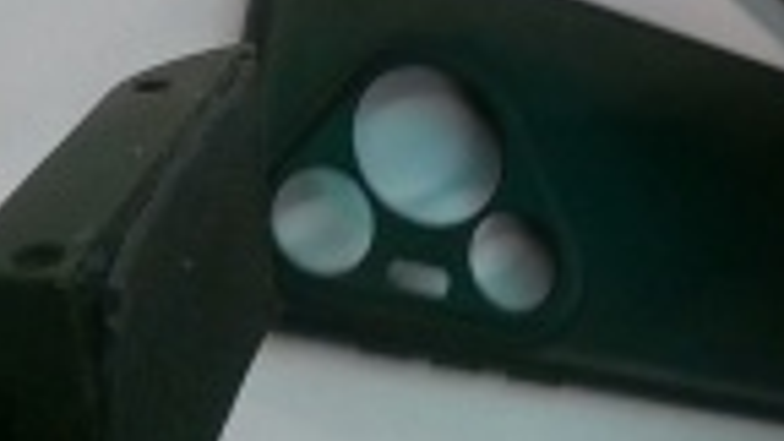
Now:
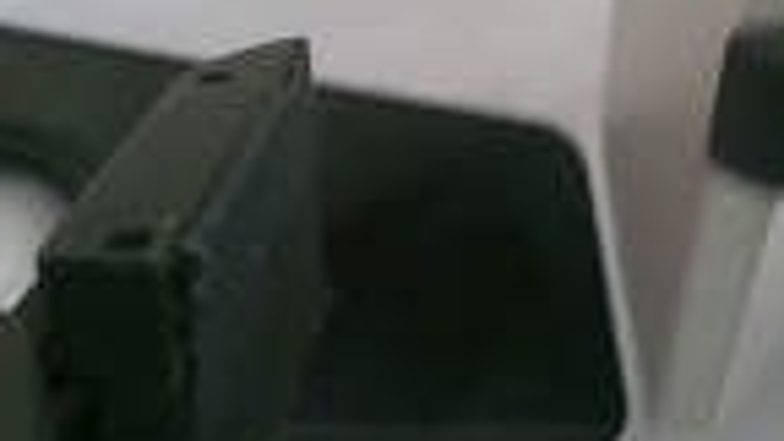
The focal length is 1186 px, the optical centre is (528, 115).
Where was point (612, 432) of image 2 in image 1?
out of view
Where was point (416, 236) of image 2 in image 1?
out of view
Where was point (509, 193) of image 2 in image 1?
out of view
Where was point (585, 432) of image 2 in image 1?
out of view
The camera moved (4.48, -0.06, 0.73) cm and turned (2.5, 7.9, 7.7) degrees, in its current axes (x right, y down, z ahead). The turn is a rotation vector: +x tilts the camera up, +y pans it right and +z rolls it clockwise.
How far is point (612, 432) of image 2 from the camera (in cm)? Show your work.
Match in image 1: out of view, so can't triangulate
Depth ≈ 24.7 cm
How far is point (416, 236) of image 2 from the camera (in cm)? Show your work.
Match in image 1: out of view, so can't triangulate
Depth ≈ 24.1 cm
